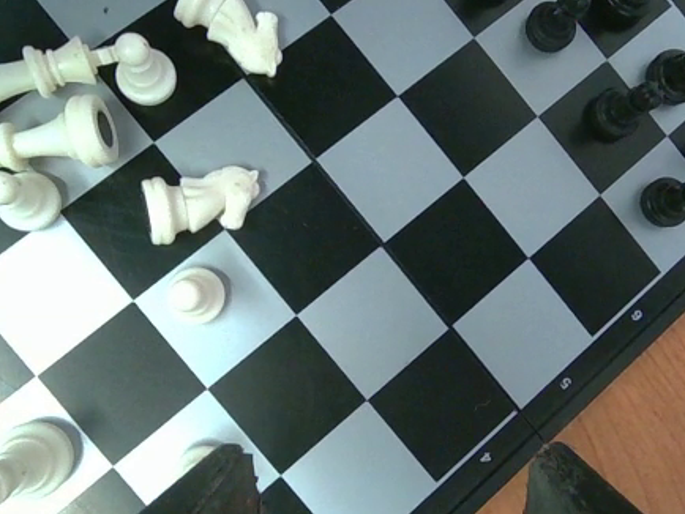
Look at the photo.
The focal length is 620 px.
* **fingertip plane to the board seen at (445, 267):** 9.4 centimetres
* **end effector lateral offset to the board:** right by 1.5 centimetres
